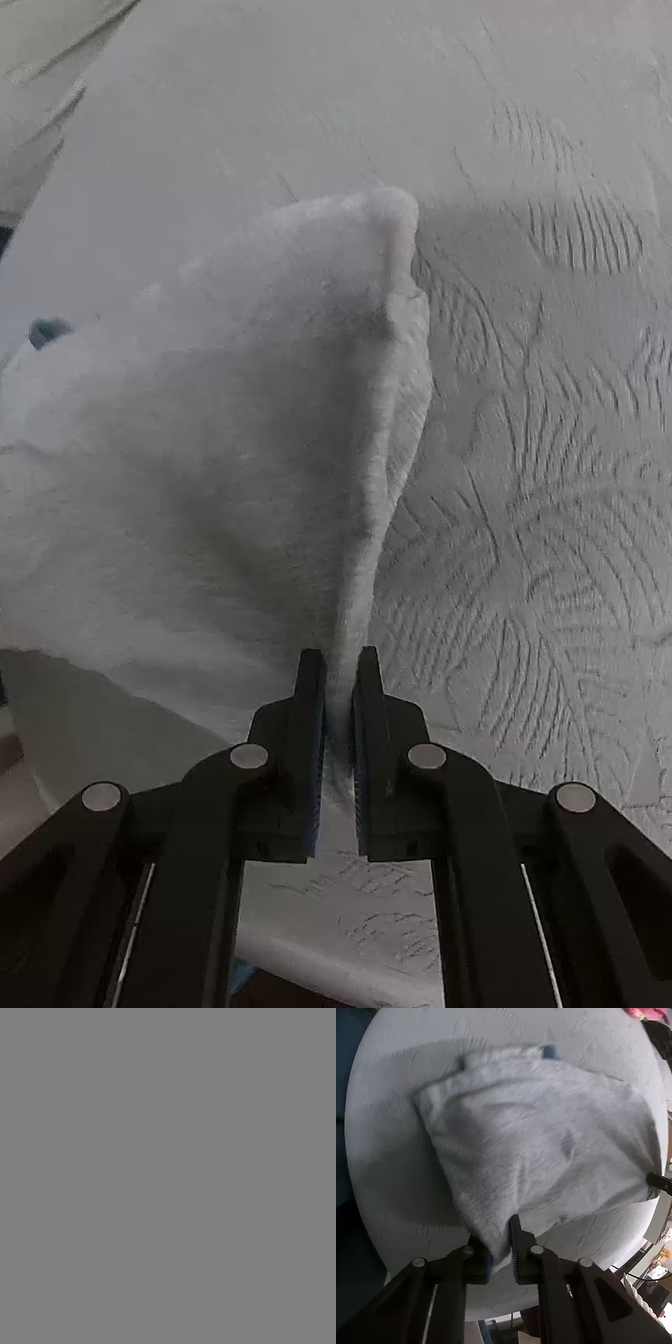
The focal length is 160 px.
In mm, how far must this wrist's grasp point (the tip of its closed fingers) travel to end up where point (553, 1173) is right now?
57

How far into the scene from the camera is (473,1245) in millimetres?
86

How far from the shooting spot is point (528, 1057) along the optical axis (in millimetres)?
109

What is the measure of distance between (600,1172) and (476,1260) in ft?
0.50

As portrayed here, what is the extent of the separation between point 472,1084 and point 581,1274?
0.456 feet

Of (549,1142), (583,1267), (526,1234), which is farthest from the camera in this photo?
(549,1142)

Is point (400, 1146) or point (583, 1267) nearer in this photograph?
point (583, 1267)

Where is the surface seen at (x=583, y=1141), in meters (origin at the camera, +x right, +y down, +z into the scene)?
(0.077, -0.033, 0.138)

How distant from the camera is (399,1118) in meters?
0.11

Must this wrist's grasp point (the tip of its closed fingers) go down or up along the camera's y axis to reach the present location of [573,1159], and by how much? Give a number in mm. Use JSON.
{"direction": "up", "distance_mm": 51}

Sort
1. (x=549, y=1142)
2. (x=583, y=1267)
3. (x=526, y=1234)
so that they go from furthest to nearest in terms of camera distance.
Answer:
(x=549, y=1142), (x=526, y=1234), (x=583, y=1267)

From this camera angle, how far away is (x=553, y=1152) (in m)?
0.13

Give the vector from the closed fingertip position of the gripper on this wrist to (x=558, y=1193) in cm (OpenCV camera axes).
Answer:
(5.2, -1.9, 1.3)

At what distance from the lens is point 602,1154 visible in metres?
0.15

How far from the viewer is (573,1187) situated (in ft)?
0.48

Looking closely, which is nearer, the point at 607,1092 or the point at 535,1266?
the point at 535,1266

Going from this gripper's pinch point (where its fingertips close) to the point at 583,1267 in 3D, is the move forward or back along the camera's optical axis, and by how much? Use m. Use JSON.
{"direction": "back", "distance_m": 0.068}

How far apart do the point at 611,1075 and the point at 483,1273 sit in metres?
0.24

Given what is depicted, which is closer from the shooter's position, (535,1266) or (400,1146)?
(535,1266)

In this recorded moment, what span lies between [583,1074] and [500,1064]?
0.09 meters

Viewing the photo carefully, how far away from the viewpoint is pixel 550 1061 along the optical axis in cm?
11.2

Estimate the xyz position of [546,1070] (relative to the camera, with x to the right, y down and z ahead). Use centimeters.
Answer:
(3.7, -9.2, 11.3)

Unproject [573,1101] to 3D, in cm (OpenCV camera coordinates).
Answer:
(6.5, -7.0, 12.6)

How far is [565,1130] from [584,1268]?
0.11 meters

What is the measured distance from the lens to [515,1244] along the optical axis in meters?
0.09

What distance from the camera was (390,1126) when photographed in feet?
0.35

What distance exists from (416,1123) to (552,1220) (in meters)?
0.15
